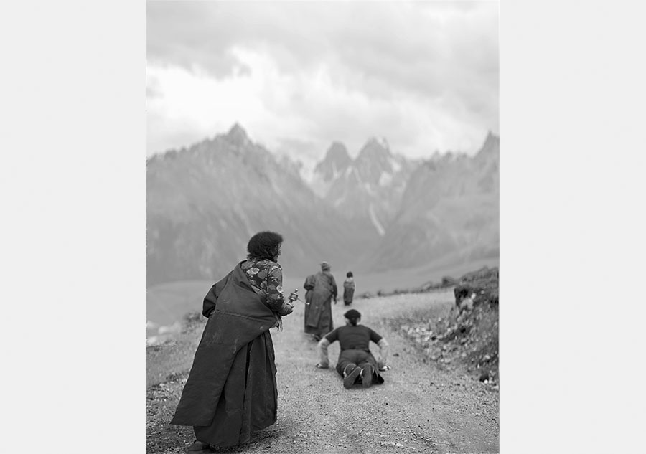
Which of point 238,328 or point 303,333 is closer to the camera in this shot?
point 238,328

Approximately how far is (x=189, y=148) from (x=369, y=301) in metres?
3.62

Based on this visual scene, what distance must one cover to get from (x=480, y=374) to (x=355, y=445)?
386cm

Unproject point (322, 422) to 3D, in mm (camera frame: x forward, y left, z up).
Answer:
(6488, 4, -2120)

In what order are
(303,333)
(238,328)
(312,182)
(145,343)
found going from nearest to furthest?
(238,328), (145,343), (303,333), (312,182)

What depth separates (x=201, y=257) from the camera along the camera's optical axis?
29.2 ft

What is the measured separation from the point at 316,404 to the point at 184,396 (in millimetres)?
1756

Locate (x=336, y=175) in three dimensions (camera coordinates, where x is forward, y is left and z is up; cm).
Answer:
(1009, -24, 87)

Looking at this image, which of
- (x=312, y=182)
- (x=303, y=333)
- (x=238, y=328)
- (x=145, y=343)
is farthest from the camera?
(x=312, y=182)

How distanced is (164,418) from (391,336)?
3.43 m

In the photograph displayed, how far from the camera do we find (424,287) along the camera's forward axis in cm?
1003

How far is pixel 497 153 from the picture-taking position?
9.66 meters

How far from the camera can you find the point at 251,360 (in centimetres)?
580

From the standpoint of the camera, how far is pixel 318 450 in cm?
608

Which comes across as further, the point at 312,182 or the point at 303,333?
the point at 312,182

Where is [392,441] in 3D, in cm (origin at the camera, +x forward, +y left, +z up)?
(625, -73, -225)

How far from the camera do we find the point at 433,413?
22.9 ft

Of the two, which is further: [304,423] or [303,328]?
[303,328]

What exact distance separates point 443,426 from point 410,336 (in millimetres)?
2552

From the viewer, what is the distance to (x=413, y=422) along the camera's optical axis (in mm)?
6664

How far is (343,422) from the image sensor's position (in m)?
6.52

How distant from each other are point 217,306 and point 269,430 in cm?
147

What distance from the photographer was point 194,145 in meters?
9.27
